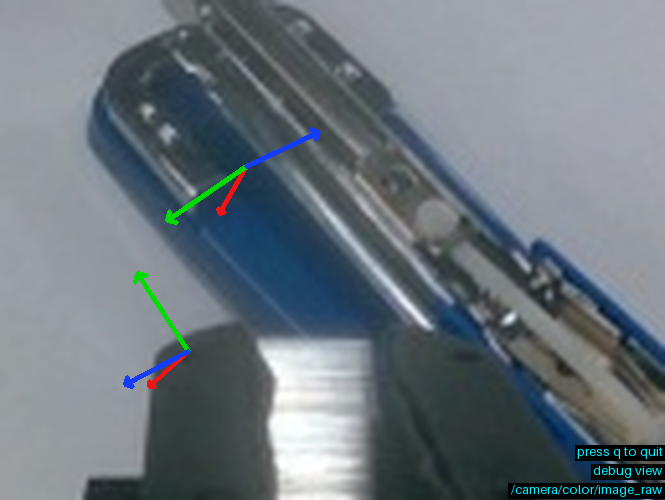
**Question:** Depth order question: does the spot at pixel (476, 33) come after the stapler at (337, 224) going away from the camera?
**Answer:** yes

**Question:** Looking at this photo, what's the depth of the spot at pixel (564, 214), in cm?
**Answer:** 25.0 centimeters

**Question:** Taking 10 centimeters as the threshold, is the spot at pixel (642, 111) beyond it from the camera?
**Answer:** yes

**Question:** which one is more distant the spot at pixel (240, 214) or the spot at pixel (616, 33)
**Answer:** the spot at pixel (616, 33)

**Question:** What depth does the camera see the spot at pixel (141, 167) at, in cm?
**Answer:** 23.5 centimeters

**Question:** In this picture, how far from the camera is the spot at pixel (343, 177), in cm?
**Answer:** 21.2 centimeters

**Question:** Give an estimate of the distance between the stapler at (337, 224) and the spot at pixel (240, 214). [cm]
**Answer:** 2.5 centimeters

